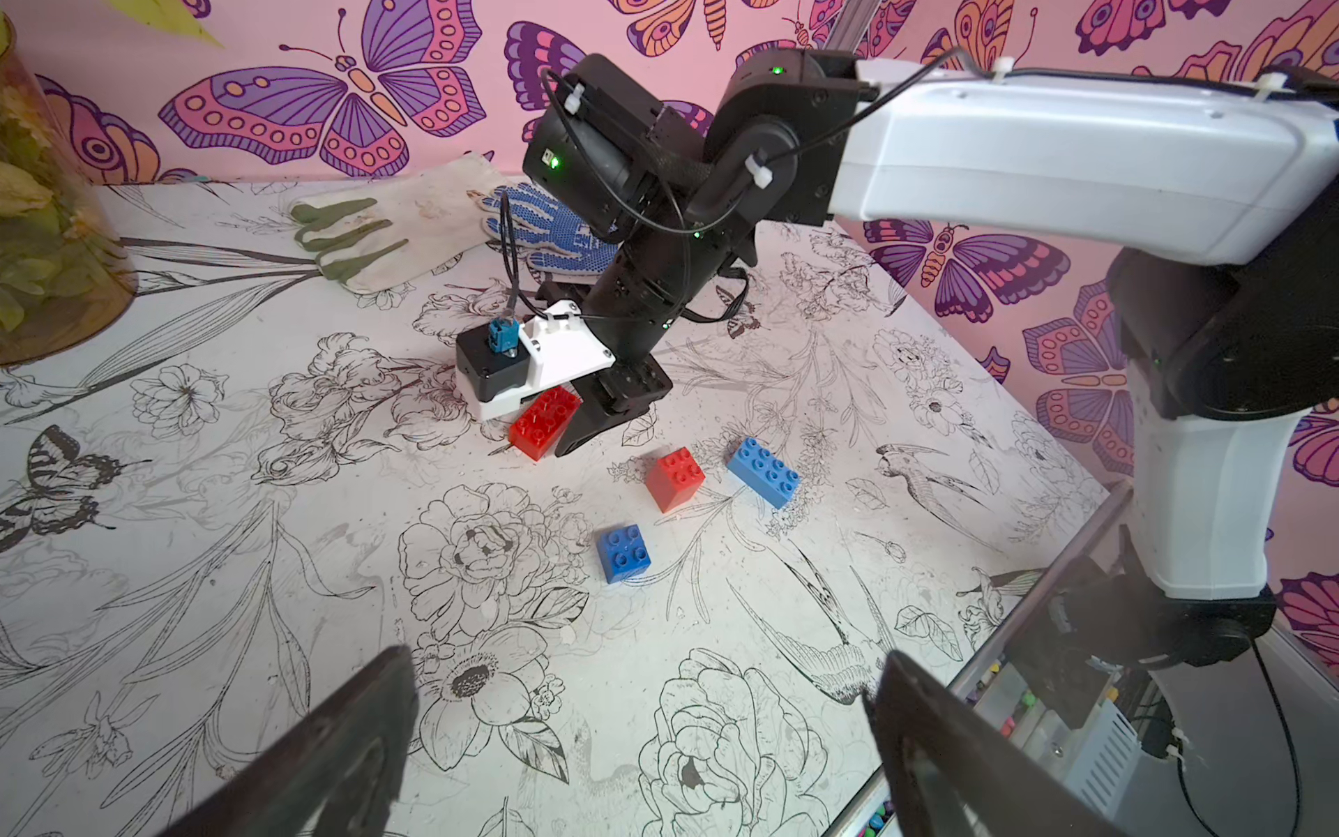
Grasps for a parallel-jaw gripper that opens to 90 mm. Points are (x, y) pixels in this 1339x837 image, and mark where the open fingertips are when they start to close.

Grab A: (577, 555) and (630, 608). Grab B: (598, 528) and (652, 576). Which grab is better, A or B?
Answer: B

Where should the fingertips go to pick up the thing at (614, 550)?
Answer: [[589, 564], [653, 548]]

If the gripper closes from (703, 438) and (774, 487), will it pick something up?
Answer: No

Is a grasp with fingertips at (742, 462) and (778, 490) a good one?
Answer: No

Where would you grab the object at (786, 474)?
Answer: [[727, 451], [794, 502]]

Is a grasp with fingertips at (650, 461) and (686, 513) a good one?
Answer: Yes

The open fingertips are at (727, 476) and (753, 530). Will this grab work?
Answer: No

